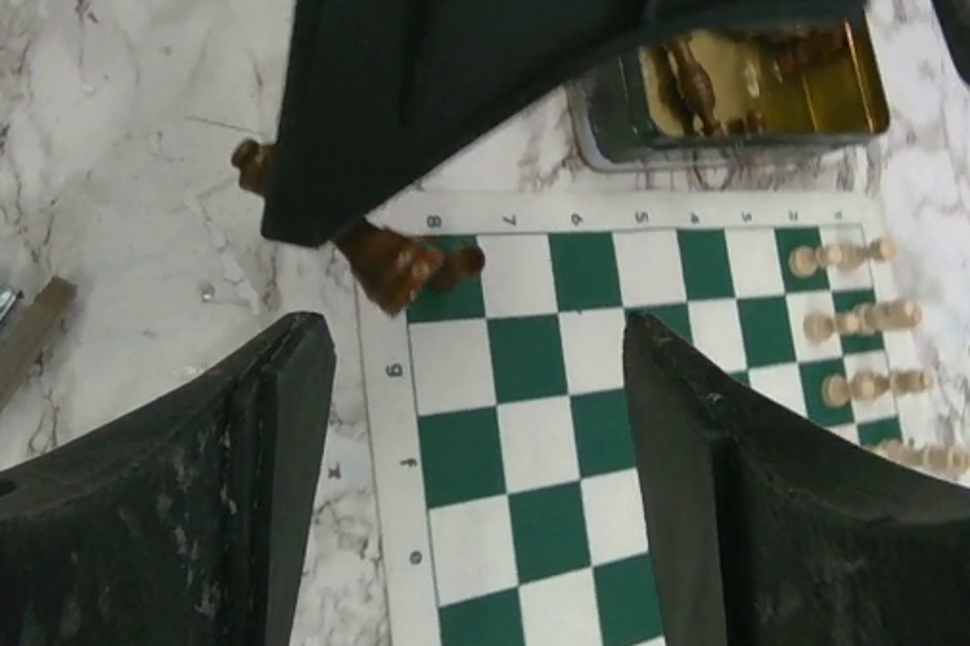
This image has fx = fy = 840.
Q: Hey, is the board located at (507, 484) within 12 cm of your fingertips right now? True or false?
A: false
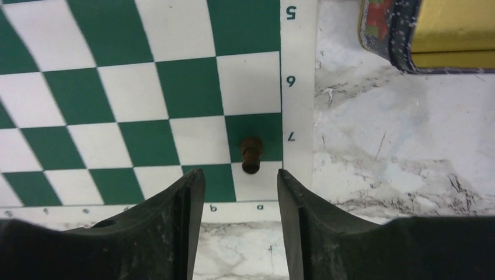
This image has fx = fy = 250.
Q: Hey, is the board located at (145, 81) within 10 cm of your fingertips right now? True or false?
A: true
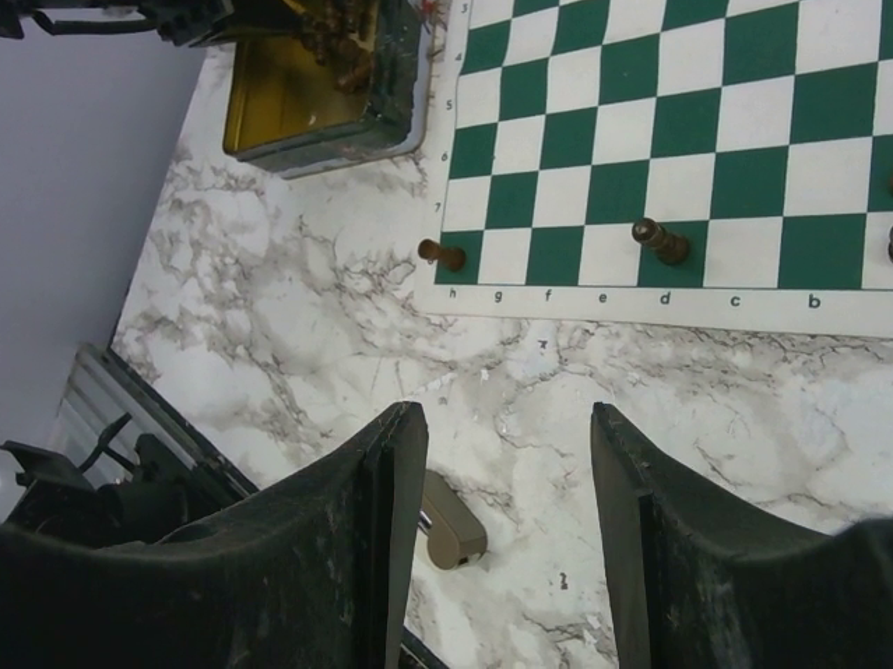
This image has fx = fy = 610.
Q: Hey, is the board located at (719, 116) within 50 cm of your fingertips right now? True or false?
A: true
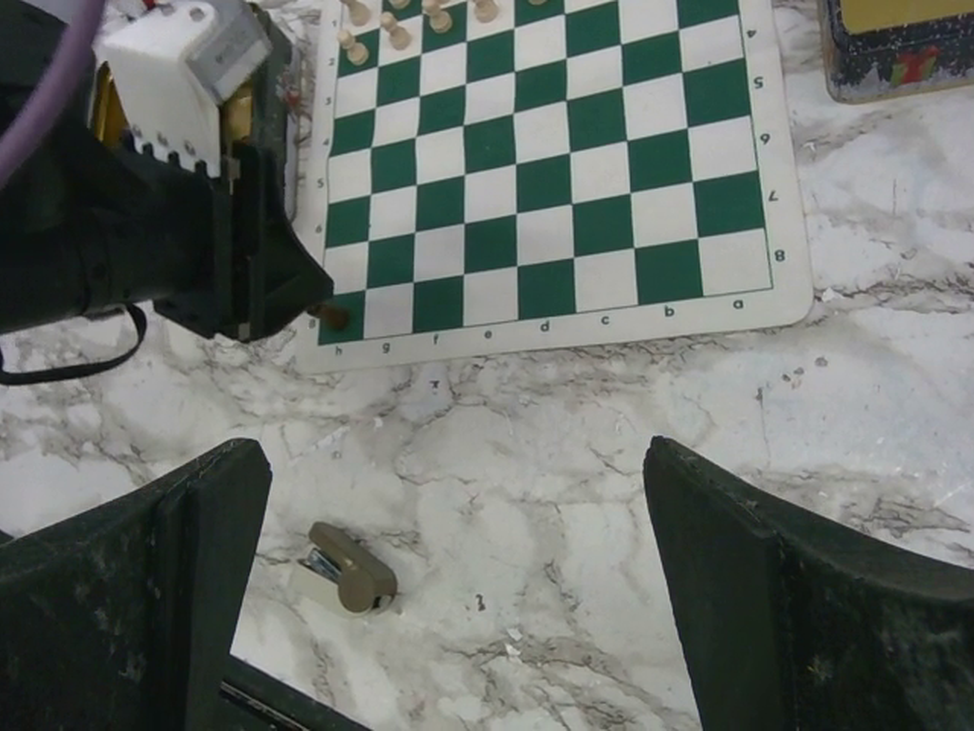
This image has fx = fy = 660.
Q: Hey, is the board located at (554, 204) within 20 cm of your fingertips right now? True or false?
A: false
